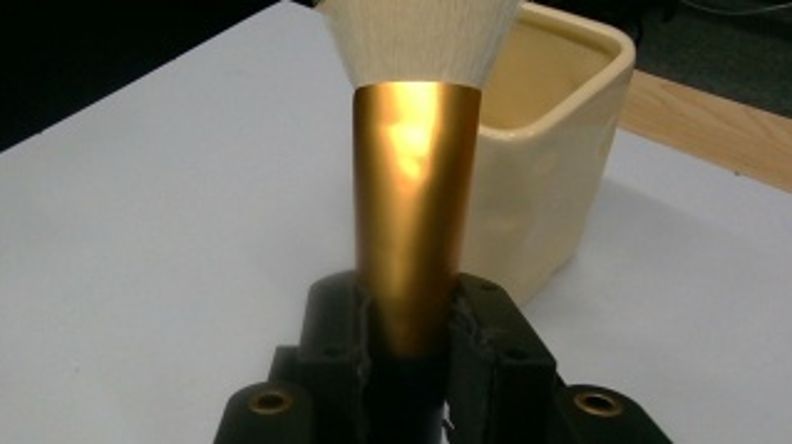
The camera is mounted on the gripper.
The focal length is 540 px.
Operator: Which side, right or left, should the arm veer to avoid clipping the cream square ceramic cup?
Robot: left
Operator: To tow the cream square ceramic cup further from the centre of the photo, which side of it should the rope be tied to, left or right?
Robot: right
